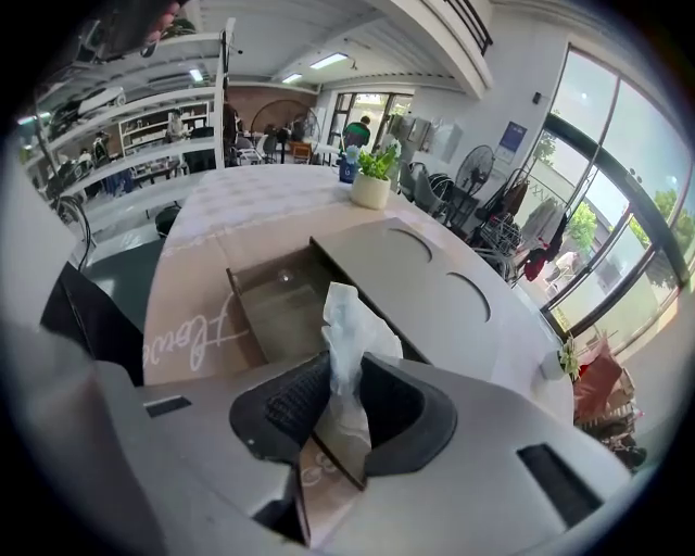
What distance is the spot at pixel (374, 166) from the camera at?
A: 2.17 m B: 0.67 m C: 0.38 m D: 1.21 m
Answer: C
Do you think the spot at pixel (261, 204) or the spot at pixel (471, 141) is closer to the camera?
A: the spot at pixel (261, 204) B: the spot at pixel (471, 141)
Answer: A
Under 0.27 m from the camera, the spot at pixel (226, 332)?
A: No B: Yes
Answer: B
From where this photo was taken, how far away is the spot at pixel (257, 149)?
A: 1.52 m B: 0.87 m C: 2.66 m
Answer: C
